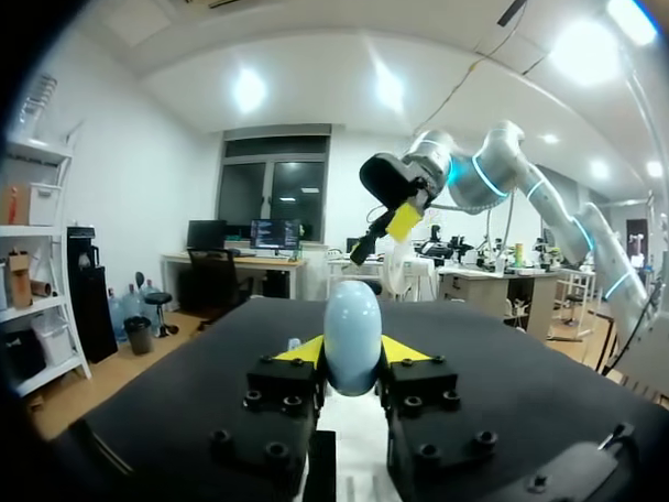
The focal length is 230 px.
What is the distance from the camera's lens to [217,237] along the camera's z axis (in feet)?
8.171

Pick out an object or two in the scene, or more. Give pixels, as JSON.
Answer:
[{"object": "case", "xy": [352, 334]}]

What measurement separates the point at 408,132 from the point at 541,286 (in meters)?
2.478

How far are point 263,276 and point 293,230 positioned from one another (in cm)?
59.8

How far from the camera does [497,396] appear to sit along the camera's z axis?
18.7 cm

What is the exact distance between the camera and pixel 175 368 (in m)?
0.243

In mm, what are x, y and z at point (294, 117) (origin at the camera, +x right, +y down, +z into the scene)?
(-527, -1662, 2520)

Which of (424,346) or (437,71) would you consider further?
(437,71)

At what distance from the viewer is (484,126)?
212.9cm

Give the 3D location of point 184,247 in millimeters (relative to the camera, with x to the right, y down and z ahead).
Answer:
(-1882, -46, 2457)

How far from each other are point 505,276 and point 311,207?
234.5 cm

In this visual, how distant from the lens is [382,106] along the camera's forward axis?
220.1 centimetres

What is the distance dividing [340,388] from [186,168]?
3.133m

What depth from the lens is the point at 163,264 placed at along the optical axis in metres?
2.081

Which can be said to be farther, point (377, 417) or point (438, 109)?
point (438, 109)

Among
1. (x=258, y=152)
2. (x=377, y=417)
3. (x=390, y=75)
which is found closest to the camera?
(x=377, y=417)

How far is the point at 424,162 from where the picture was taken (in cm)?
35.0

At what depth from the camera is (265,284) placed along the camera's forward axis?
2196 millimetres
